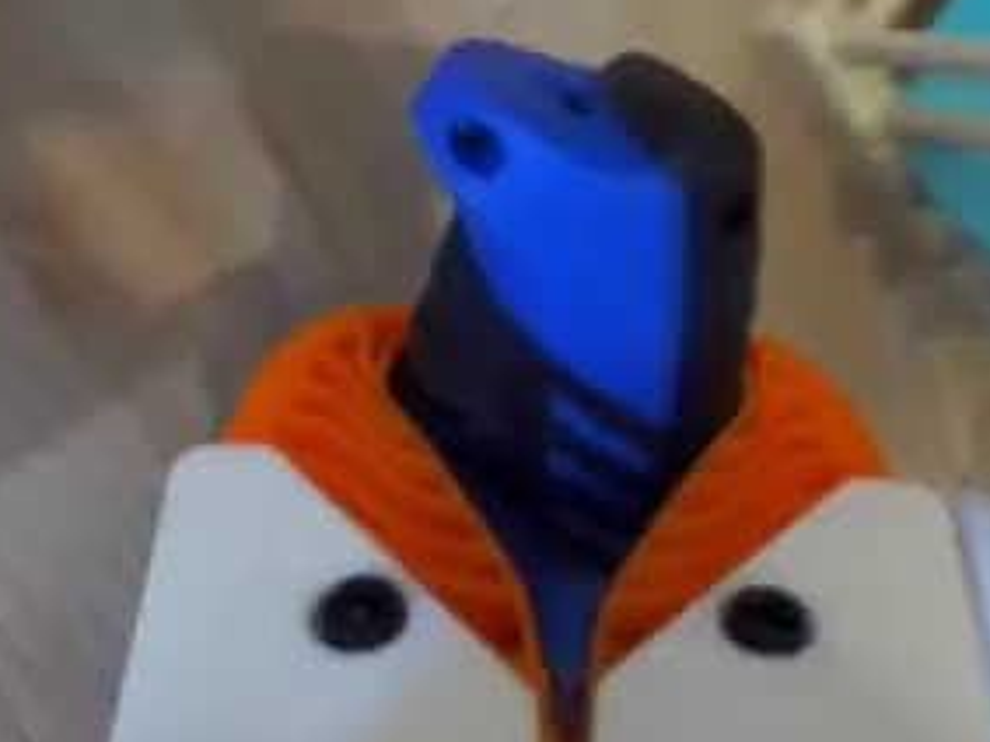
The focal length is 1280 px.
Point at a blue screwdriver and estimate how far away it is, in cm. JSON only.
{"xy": [578, 320], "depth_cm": 16.8}
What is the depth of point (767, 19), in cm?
28.6
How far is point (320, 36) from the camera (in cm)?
22.0
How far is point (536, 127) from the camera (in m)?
0.164
